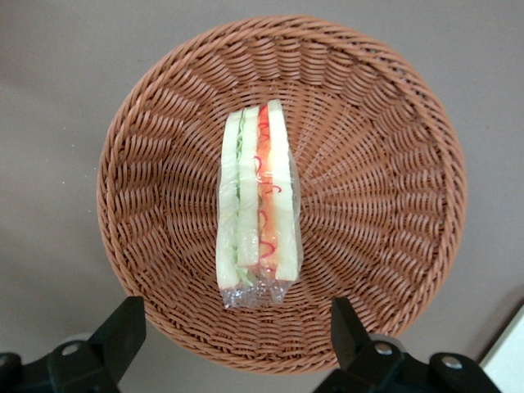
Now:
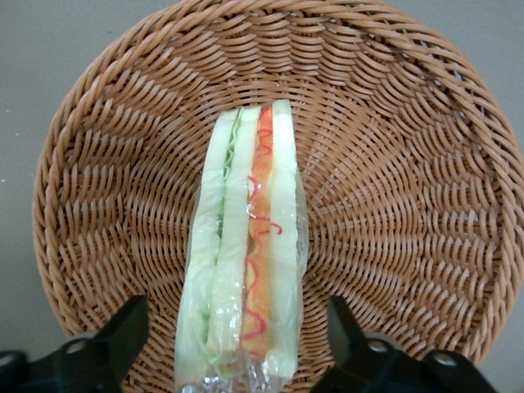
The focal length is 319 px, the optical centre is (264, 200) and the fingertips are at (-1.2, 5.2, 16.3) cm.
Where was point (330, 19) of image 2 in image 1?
[303, 39]
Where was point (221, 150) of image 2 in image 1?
[233, 140]
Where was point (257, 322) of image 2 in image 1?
[269, 247]
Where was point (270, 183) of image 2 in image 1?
[270, 159]
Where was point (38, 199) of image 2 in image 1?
[100, 187]
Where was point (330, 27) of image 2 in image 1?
[304, 44]
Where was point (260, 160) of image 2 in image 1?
[262, 144]
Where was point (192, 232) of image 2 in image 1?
[219, 197]
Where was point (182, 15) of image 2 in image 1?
[198, 46]
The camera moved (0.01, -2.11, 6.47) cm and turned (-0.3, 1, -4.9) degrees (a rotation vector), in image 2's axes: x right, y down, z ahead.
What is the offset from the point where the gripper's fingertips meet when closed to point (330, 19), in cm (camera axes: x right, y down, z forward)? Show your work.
Match in image 1: (303, 39)
Lens distortion: small
Corrected for the turn = (303, 39) rotated by (0.3, -1, 4.9) degrees = (311, 41)
Parallax in y = 41 - 19 = 22 px
Pixels from centre = 41 - 200 = -159 px
Depth = (focal length * move down - pixels from centre * move ahead) / parallax = (319 * (-2.11) - (-159) * 6.47) / 22 = (-673.09 - (-1028.73)) / 22 = 355.64 / 22 = 16.2 cm
Right of the camera = (x - centre x) * depth / focal length = (330 - 264) * 16.2 / 319 = 3.4 cm
Down from the camera = (y - centre y) * depth / focal length = (19 - 200) * 16.2 / 319 = -9.2 cm
Offset = (right, down, depth) - fingertips = (3.4, -9.2, 16.2) - (-1.2, 5.2, 16.3) = (4.6, -14.4, -0.1) cm
Would closing now pinch that exact spot? no
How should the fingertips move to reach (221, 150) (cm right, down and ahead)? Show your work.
Match in image 1: (233, 140)
Lens distortion: small
Corrected for the turn = (233, 140) rotated by (0.3, -1, 4.9) degrees = (233, 135)
Parallax in y = 135 - 150 = -15 px
Pixels from centre = 135 - 200 = -65 px
Depth = (focal length * move down - pixels from centre * move ahead) / parallax = (319 * (-2.11) - (-65) * 6.47) / (-15) = (-673.09 - (-420.55)) / (-15) = -252.54 / (-15) = 16.8 cm
Right of the camera = (x - centre x) * depth / focal length = (221 - 264) * 16.8 / 319 = -2.3 cm
Down from the camera = (y - centre y) * depth / focal length = (150 - 200) * 16.8 / 319 = -2.6 cm
Offset = (right, down, depth) - fingertips = (-2.3, -2.6, 16.8) - (-1.2, 5.2, 16.3) = (-1.1, -7.8, 0.5) cm
Would closing now pinch that exact spot? no
